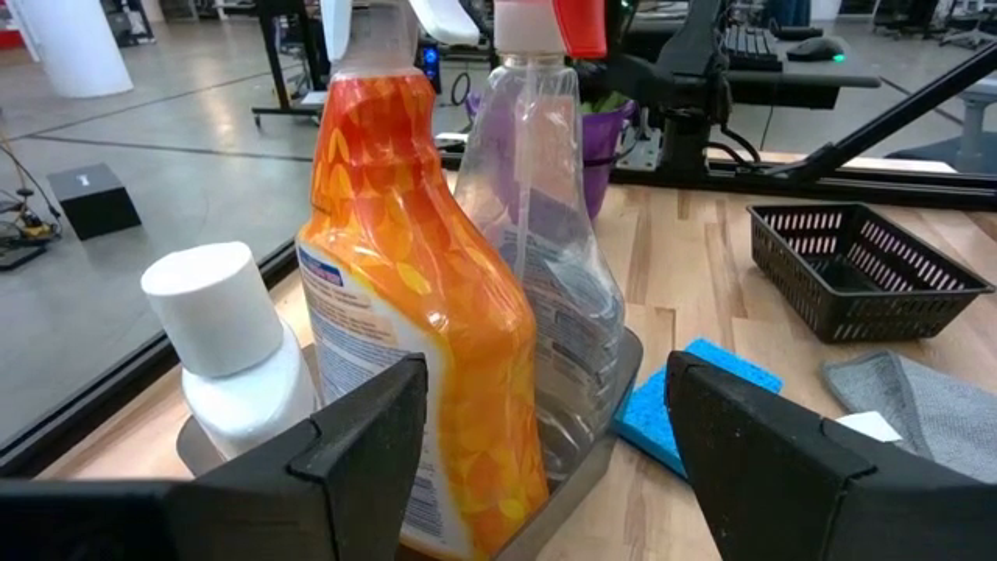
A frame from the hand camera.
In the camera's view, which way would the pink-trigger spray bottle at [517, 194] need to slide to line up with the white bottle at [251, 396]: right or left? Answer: Left.
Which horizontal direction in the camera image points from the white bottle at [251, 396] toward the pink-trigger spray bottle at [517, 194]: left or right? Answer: Right.
